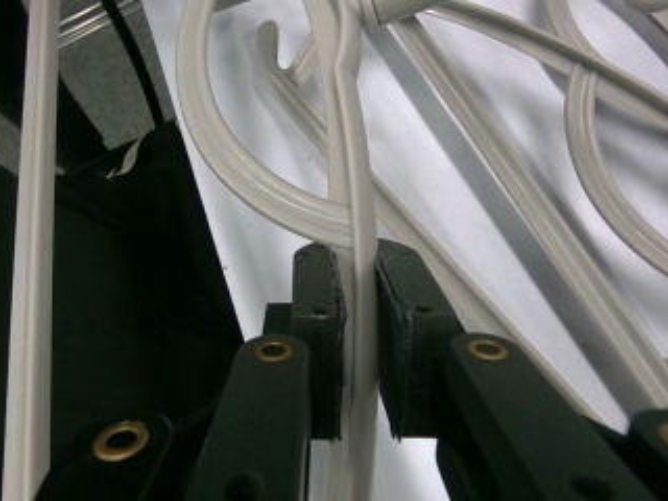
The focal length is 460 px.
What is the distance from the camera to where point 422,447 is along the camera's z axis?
16.2 centimetres

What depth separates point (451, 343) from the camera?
2.88 inches

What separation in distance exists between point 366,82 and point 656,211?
0.429 ft

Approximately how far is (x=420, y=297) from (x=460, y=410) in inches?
0.89

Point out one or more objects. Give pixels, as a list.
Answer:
- tangled grey plastic hangers (355, 209)

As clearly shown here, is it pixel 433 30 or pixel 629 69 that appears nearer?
pixel 629 69

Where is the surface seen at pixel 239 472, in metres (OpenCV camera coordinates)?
(-0.010, 0.024, 0.048)

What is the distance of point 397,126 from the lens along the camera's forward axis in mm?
205

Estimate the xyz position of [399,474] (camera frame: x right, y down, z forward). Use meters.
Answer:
(0.023, 0.079, 0.161)

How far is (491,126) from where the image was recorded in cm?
17.7

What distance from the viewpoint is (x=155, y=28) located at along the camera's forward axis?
9.82 inches

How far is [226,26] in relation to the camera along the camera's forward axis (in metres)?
0.239

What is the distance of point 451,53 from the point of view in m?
0.212

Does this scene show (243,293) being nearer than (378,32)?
Yes

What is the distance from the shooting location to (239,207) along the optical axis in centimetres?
20.5

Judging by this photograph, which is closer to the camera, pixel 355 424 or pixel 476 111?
pixel 355 424

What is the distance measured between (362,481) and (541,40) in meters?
0.172

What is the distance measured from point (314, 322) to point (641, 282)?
0.484 ft
